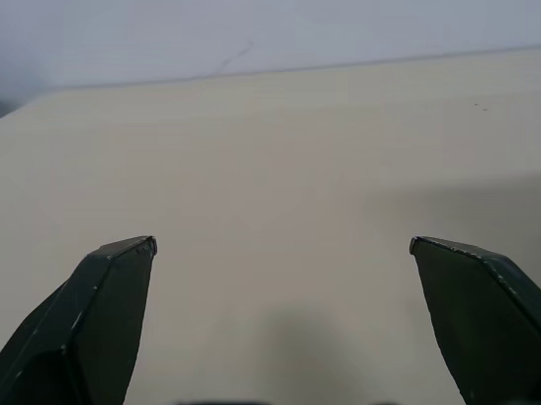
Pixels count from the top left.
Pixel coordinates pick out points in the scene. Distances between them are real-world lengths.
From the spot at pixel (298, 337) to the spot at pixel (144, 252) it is 7 cm.
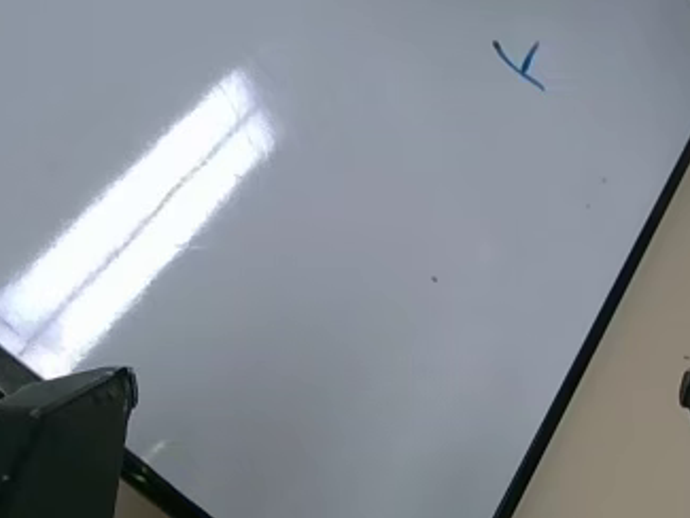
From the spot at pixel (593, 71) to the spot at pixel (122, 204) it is 17 cm.
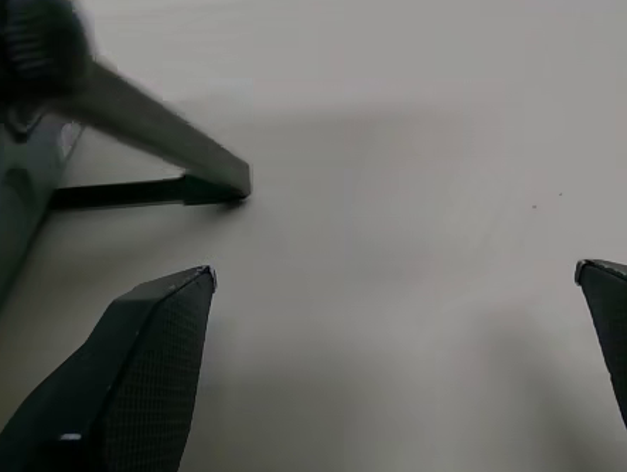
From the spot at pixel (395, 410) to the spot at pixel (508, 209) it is 7 cm.
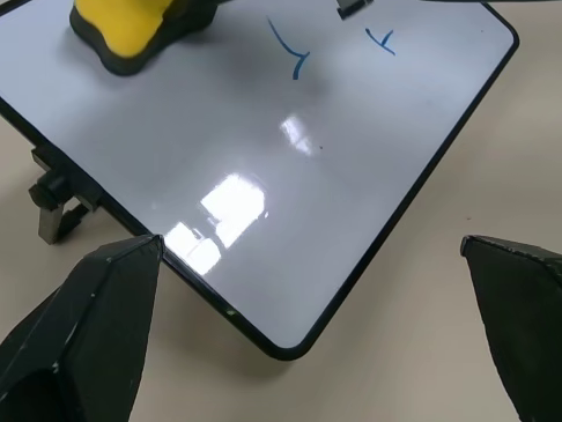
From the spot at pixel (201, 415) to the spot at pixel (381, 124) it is 17 cm.
